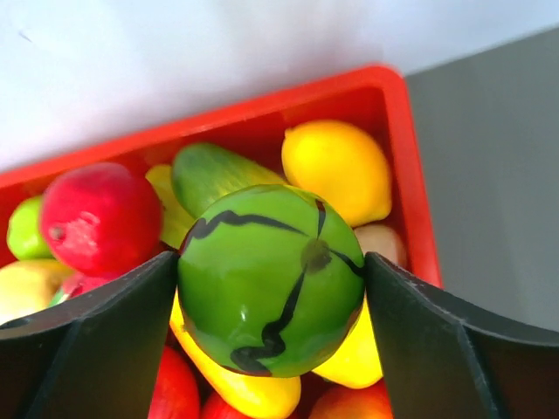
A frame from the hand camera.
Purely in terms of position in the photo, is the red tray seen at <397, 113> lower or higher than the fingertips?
higher

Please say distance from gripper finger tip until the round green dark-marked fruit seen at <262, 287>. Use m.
0.038

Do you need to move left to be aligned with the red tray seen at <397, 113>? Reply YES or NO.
NO

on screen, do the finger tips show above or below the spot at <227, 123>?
below

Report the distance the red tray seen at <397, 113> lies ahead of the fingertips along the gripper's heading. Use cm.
9.1

